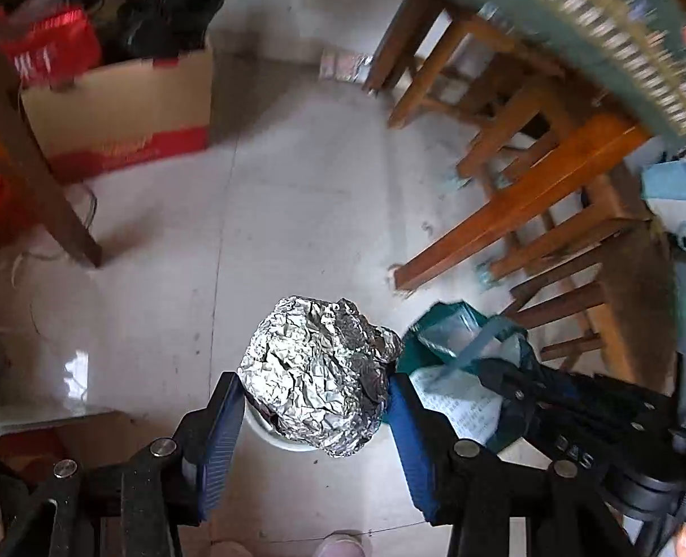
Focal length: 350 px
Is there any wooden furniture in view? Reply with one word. Yes
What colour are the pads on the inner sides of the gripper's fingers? The pads are blue.
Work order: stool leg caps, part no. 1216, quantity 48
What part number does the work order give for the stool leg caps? Part no. 1216
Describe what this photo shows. A black two-fingered gripper is around a crumpled ball of silver foil, seen from above a pale tiled floor. Wooden furniture legs and stools stand on the right, with a green bag near the gripper. A cardboard box with a red lower part sits at the upper left.
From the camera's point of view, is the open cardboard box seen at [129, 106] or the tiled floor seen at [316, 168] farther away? tiled floor
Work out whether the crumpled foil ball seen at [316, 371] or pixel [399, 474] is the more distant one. pixel [399, 474]
